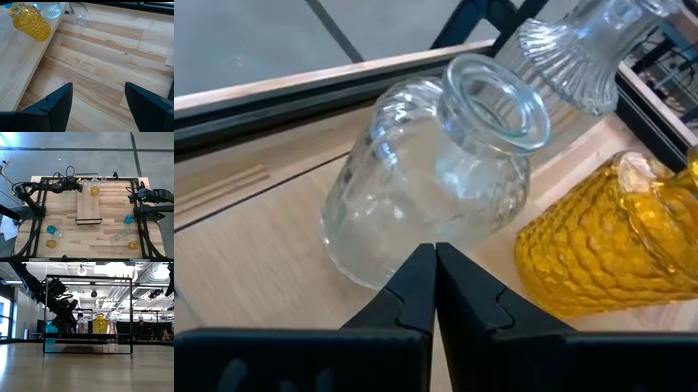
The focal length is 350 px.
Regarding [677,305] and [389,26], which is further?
[389,26]

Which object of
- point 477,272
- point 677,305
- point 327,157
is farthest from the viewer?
point 677,305

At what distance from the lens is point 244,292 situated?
130 mm

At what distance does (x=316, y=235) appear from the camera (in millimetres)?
157

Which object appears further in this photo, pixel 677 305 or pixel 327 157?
pixel 677 305

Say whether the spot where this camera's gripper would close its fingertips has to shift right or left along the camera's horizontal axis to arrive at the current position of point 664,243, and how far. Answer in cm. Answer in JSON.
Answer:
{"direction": "right", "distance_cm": 9.1}

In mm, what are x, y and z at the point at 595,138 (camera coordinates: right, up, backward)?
(194, 70, -449)

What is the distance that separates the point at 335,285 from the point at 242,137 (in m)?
0.12

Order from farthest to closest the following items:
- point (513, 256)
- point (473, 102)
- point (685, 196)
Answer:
point (513, 256), point (685, 196), point (473, 102)

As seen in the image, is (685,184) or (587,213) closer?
(685,184)

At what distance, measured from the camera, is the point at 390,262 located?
139mm

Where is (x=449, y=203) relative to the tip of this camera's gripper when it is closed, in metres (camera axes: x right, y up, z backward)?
(0.004, 0.018, -0.010)

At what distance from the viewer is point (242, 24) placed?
54.91 inches

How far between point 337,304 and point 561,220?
0.12 meters

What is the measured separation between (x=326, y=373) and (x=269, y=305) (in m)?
0.12

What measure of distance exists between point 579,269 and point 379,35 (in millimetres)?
1913

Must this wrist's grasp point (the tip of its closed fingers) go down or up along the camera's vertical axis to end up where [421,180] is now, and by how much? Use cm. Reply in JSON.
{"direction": "up", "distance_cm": 2.5}

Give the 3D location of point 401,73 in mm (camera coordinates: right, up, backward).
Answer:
(-30, 106, -304)

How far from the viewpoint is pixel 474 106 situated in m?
0.11

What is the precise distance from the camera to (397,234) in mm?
129

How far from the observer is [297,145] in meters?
0.23

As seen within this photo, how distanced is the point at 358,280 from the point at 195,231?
2.70 inches

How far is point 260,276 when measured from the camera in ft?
0.45

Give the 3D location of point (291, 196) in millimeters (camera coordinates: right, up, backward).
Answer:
(-68, 0, -160)

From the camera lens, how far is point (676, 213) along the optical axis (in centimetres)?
15.1

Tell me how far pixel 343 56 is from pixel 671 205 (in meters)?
1.68

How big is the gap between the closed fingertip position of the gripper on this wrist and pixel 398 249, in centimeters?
2.8
